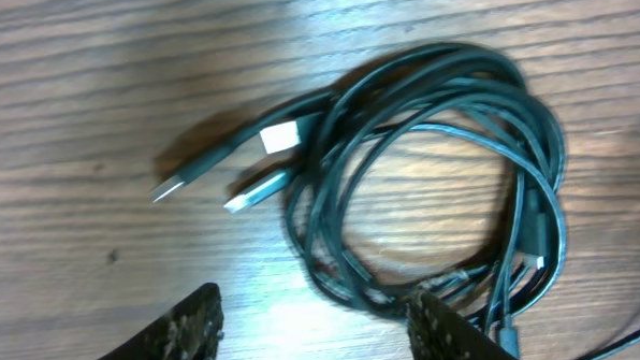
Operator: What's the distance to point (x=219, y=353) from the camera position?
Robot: 0.187 m
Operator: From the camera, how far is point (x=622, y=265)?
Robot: 0.209 m
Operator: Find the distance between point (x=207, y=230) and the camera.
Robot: 0.161 m
